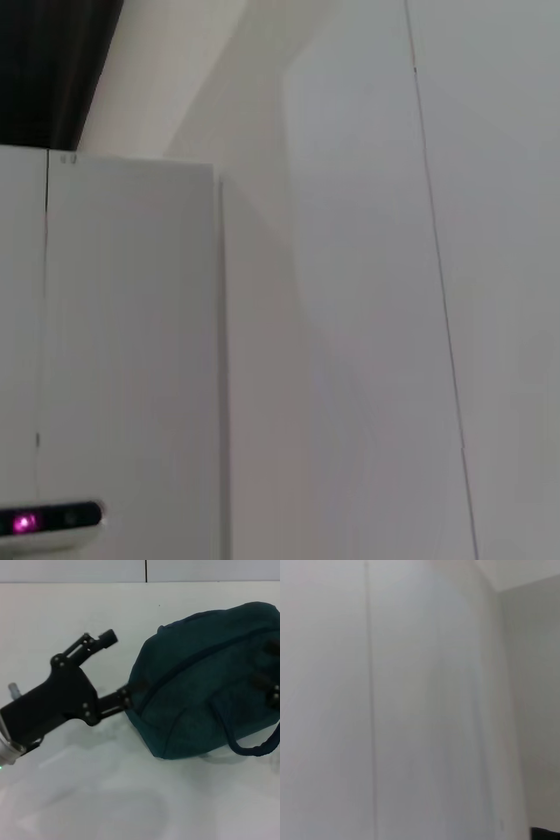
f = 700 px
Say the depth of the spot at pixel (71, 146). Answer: Around 3.63 m
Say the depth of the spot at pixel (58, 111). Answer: Around 3.46 m
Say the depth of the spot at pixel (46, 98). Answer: Around 3.81 m
